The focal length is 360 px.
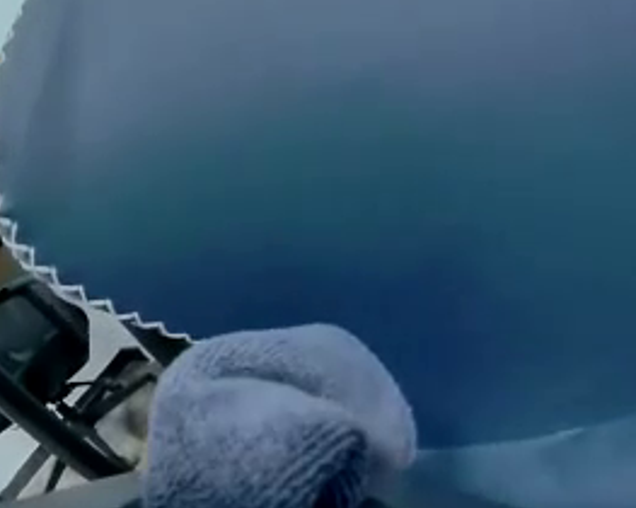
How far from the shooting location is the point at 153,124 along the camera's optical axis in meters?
0.10

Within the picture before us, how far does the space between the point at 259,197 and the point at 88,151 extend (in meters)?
0.06

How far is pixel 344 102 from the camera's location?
0.09m

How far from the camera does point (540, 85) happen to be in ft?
0.28

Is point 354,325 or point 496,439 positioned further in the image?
point 496,439

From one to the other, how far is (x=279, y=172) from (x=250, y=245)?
2.6 centimetres

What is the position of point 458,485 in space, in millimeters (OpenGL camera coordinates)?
(72, -112, -159)

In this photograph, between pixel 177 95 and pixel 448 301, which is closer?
pixel 177 95

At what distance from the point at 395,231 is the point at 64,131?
0.364ft

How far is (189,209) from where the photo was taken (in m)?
0.11

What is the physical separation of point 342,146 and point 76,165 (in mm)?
84

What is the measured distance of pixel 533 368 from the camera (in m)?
0.13

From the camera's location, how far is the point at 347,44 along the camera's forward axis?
8.9 cm

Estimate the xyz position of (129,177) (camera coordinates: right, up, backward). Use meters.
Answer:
(-0.059, 0.025, -0.104)

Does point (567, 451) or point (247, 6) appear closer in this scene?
point (247, 6)

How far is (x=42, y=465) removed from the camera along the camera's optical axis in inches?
48.81

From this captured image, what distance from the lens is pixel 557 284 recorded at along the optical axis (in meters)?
0.11
